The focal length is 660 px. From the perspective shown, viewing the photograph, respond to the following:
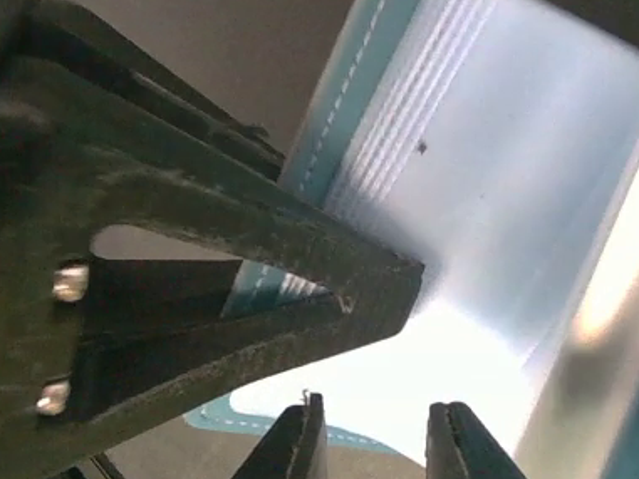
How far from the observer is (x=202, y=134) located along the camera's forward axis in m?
0.116

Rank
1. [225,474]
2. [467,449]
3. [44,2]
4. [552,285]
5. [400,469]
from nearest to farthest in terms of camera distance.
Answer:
1. [467,449]
2. [44,2]
3. [552,285]
4. [400,469]
5. [225,474]

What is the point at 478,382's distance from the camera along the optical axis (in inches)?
5.35

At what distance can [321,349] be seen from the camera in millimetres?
121

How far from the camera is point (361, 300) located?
11.9 cm

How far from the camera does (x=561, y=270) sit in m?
0.125

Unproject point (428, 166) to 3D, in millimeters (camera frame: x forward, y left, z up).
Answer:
(114, -19, 13)

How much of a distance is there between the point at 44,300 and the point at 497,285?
3.13 inches

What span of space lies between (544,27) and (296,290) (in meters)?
0.063

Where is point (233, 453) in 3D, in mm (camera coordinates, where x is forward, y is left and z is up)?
(204, 26, -65)

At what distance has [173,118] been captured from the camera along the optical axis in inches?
4.48

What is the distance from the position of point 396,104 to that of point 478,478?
0.062m

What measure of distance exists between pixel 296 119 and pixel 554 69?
92 millimetres

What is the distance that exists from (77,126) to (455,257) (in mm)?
72

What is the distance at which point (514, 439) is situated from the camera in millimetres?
140

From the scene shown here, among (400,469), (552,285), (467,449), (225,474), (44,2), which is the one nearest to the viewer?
(467,449)

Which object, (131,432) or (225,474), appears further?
(225,474)

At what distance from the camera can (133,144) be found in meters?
0.084

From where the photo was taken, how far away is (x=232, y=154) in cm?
11.9

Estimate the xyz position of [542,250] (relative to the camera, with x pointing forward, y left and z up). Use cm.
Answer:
(12.2, -4.2, -0.2)

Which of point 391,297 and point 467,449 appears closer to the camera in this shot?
point 467,449

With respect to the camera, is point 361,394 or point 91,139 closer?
point 91,139

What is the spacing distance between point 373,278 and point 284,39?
0.098m
